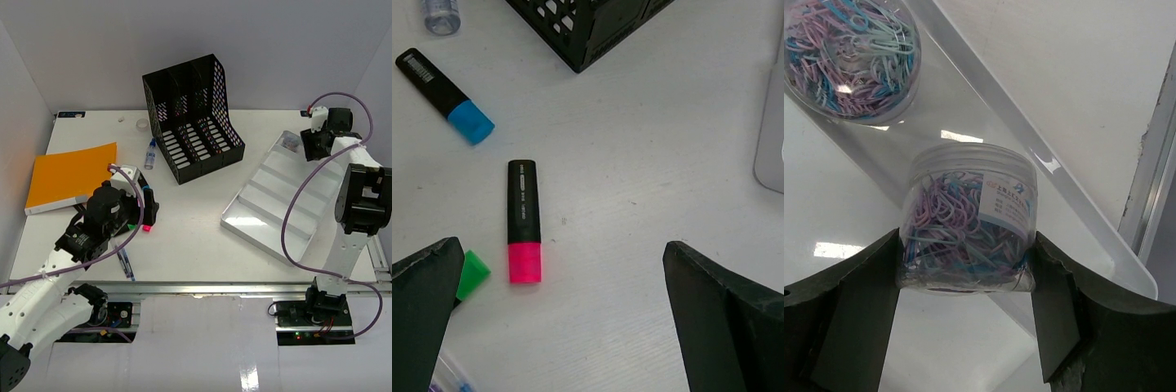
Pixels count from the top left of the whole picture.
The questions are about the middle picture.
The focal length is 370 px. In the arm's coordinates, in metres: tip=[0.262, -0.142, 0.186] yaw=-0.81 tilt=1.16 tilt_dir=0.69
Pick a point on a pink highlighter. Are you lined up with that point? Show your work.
Pink highlighter: at (523, 216)
Where the gripper would land if lowered vertically: (537, 278)
Gap right in the image ≈ -0.013 m
Gap up in the image ≈ 0.050 m
Image right, in the arm's axes = (cos(yaw), sin(yaw)) = (cos(-0.81), sin(-0.81)) = (0.689, -0.724)
Image up, in the arm's axes = (-sin(yaw), cos(yaw)) = (0.724, 0.689)
Move = gap right × image right + gap up × image up = -0.013 × (0.689, -0.724) + 0.050 × (0.724, 0.689) = (0.027, 0.044) m
Goal = tip + move = (0.262, -0.142) + (0.027, 0.044) = (0.289, -0.098) m
Length of the move = √(0.027² + 0.044²) = 0.052 m
Lined up (within 0.02 m)? 0.052 ≥ 0.02, so no
